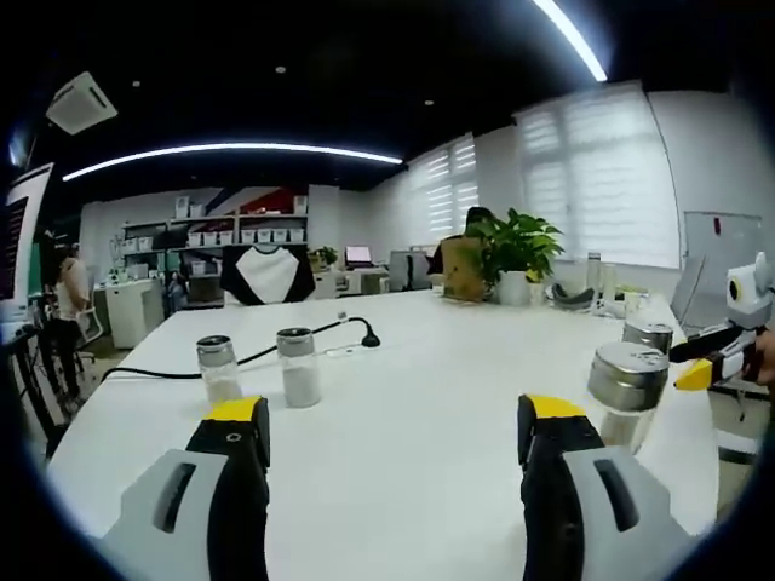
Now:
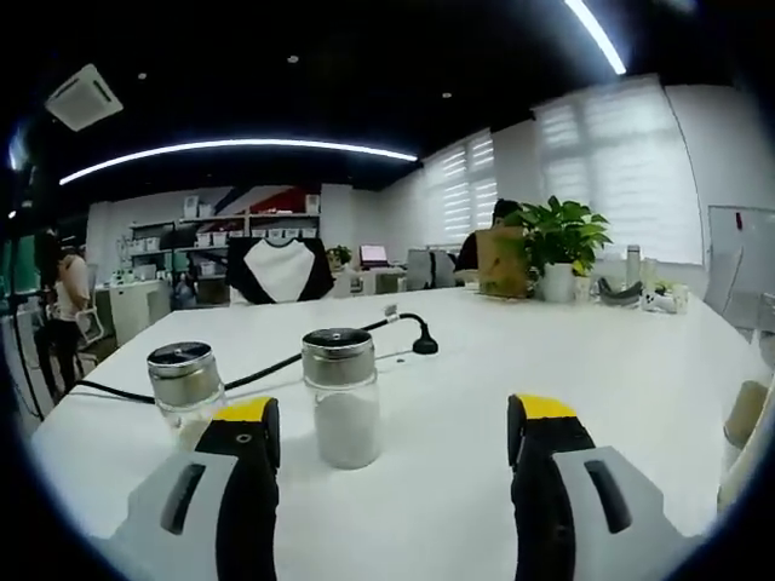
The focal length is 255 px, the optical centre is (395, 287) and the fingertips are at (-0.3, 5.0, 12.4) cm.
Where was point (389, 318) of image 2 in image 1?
[341, 321]
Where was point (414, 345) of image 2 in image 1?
[363, 341]
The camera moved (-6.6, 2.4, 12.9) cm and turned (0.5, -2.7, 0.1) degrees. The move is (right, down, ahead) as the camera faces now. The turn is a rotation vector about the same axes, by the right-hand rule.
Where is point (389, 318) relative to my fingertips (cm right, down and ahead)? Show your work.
Match in image 1: (341, 321)
Lens distortion: small
Corrected for the turn = (341, 321) rotated by (-0.5, 2.7, -0.1) degrees = (353, 323)
Shift in x = 353 − 389 = -36 px
Pixels from centre = 353 − 395 = -42 px
Depth = (focal length × move right − pixels from centre × move ahead) ÷ shift = (255 × (-6.6) − (-42) × 12.9) ÷ (-36) = (-1683 − (-541.8)) ÷ (-36) = -1141.2 ÷ (-36) = 31.7 cm
Right of the camera = (x − centre x) × depth ÷ focal length = (389 − 395) × 31.7 ÷ 255 = -0.7 cm
Down from the camera = (y − centre y) × depth ÷ focal length = (318 − 287) × 31.7 ÷ 255 = 3.9 cm
Offset = (right, down, depth) − fingertips = (-0.7, 3.9, 31.7) − (-0.3, 5.0, 12.4) = (-0.4, -1.1, 19.3) cm
Between the fingers? no
